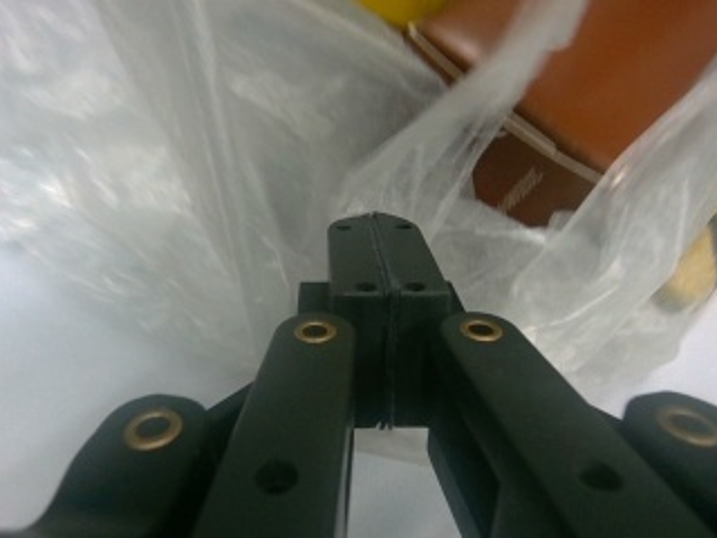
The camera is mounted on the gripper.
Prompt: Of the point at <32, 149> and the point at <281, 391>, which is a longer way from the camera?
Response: the point at <32, 149>

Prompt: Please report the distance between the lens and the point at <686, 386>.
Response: 13.1 cm

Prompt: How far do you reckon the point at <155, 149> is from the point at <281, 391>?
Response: 10.3 cm

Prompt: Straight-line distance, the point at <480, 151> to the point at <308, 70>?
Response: 6.0 cm

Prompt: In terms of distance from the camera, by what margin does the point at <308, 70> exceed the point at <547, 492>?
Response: 9.9 cm

